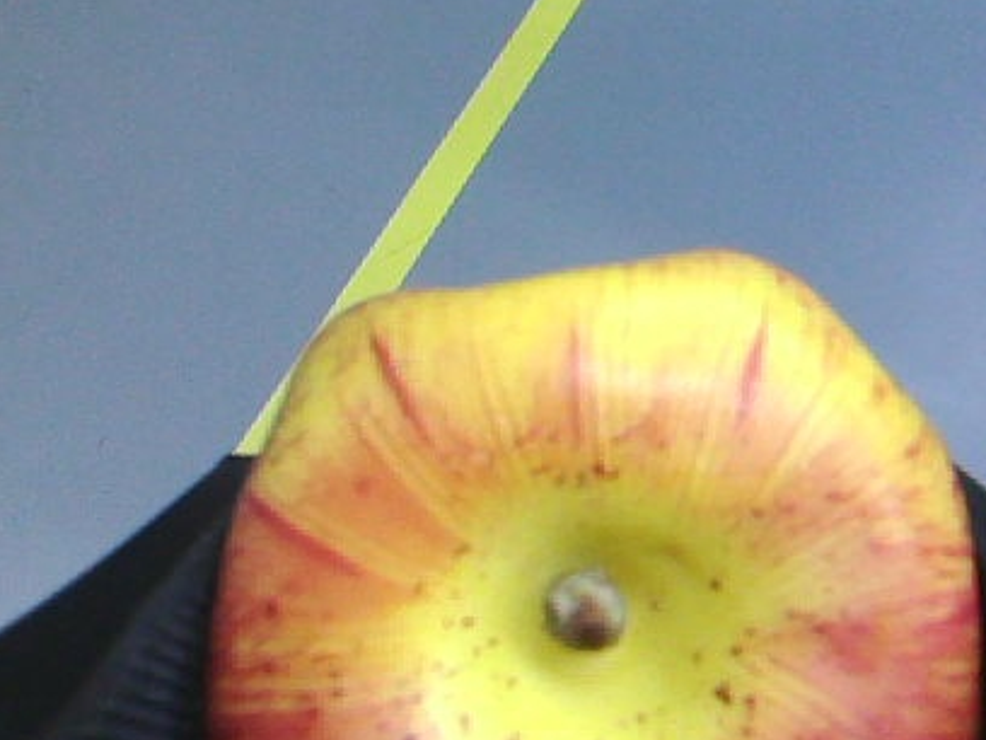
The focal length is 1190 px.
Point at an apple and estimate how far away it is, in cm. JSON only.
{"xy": [595, 581], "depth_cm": 9.0}
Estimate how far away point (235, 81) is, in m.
1.493
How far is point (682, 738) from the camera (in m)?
0.086
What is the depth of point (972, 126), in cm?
136.9
